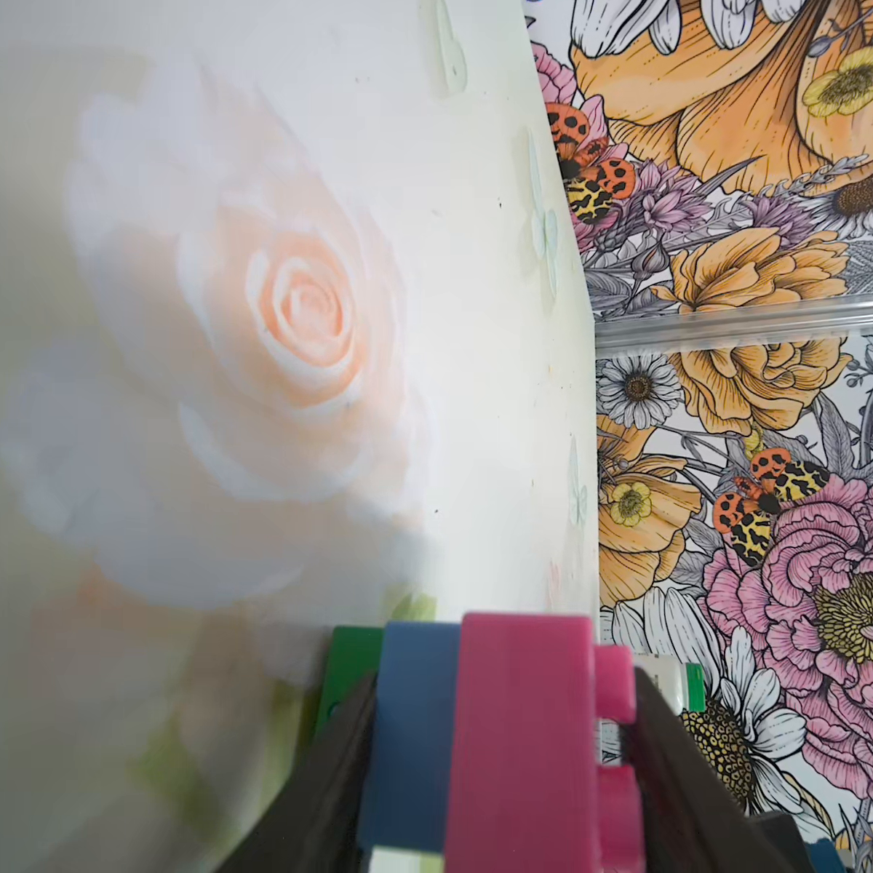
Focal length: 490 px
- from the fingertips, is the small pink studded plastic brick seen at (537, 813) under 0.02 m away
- no
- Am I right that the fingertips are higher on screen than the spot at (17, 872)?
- yes
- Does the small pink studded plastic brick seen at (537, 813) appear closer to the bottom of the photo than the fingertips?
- yes
